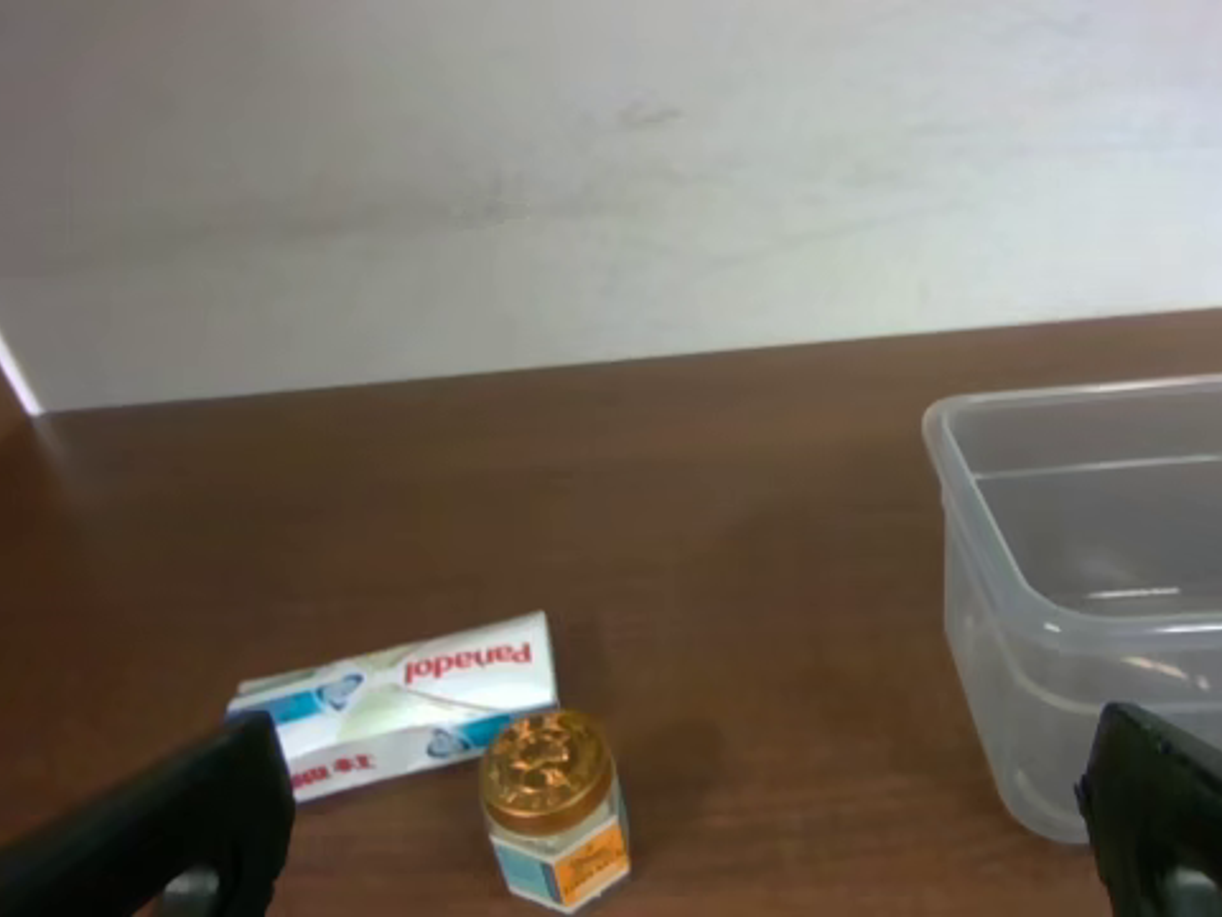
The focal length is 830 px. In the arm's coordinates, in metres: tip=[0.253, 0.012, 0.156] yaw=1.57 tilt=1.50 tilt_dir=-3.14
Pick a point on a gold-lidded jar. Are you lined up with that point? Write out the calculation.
Gold-lidded jar: at (553, 808)
Where the gripper would land if lowered vertically: below the image
Error right in the image ≈ -0.051 m
Error up in the image ≈ 0.086 m
Image right, in the arm's axes = (cos(yaw), sin(yaw)) = (cos(1.57), sin(1.57)) = (0.001, 1.000)
Image up, in the arm's axes = (-sin(yaw), cos(yaw)) = (-1.000, 0.001)
Move = error right · image right + error up · image up = -0.051 · (0.001, 1.000) + 0.086 · (-1.000, 0.001) = (-0.086, -0.051) m
Target = tip + move = (0.253, 0.012) + (-0.086, -0.051) = (0.167, -0.039) m
Distance to move = √((-0.086)² + (-0.051)²) = 0.100 m
Lined up (within 0.02 m)? 0.100 ≥ 0.02, so no
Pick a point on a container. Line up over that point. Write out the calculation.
Container: at (1202, 411)
Where the gripper would land if lowered vertically: below the image
Error right in the image ≈ 0.179 m
Error up in the image ≈ 0.202 m
Image right, in the arm's axes = (cos(yaw), sin(yaw)) = (cos(1.57), sin(1.57)) = (0.001, 1.000)
Image up, in the arm's axes = (-sin(yaw), cos(yaw)) = (-1.000, 0.001)
Move = error right · image right + error up · image up = 0.179 · (0.001, 1.000) + 0.202 · (-1.000, 0.001) = (-0.202, 0.179) m
Target = tip + move = (0.253, 0.012) + (-0.202, 0.179) = (0.051, 0.191) m
Distance to move = √((-0.202)² + 0.179²) = 0.270 m
Lined up before moving (within 0.02 m)? 0.270 ≥ 0.02, so no
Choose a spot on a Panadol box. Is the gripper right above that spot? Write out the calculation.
Panadol box: at (400, 706)
Where the gripper would land if lowered vertically: below the image
Error right in the image ≈ -0.120 m
Error up in the image ≈ 0.148 m
Image right, in the arm's axes = (cos(yaw), sin(yaw)) = (cos(1.57), sin(1.57)) = (0.001, 1.000)
Image up, in the arm's axes = (-sin(yaw), cos(yaw)) = (-1.000, 0.001)
Move = error right · image right + error up · image up = -0.120 · (0.001, 1.000) + 0.148 · (-1.000, 0.001) = (-0.148, -0.120) m
Target = tip + move = (0.253, 0.012) + (-0.148, -0.120) = (0.105, -0.108) m
Distance to move = √((-0.148)² + (-0.120)²) = 0.191 m
Lined up (within 0.02 m)? 0.191 ≥ 0.02, so no
